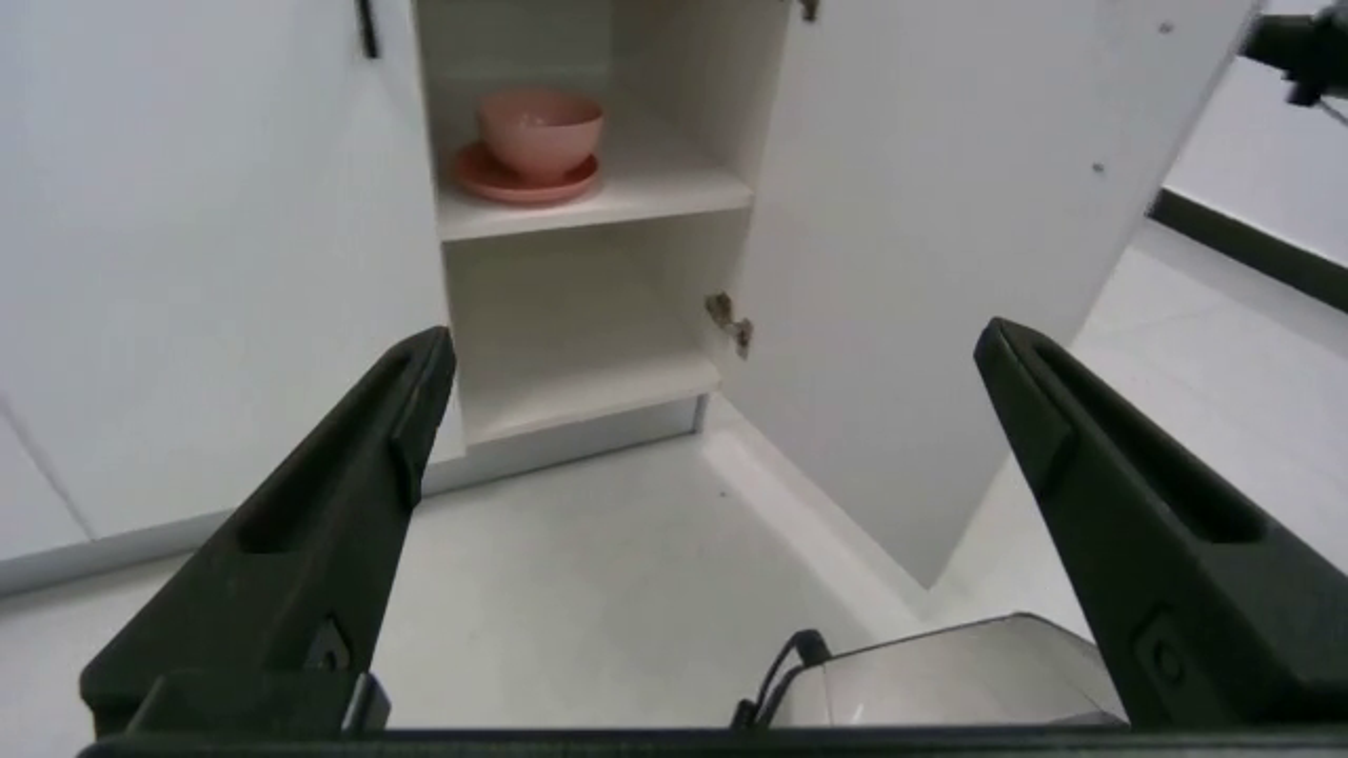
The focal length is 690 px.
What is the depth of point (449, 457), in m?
0.836
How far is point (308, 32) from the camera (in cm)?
53.0
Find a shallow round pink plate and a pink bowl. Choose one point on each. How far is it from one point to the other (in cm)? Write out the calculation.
Shallow round pink plate: at (485, 177), depth: about 74.4 cm
Pink bowl: at (550, 146), depth: about 73.7 cm
Offset across the image: about 7.9 cm
Depth offset = 74.4 - 73.7 = 0.7 cm
Total distance = sqrt(offset across the image^2 + depth offset^2) = sqrt(7.9^2 + 0.7^2) = 7.9 cm
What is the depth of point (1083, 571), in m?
0.101
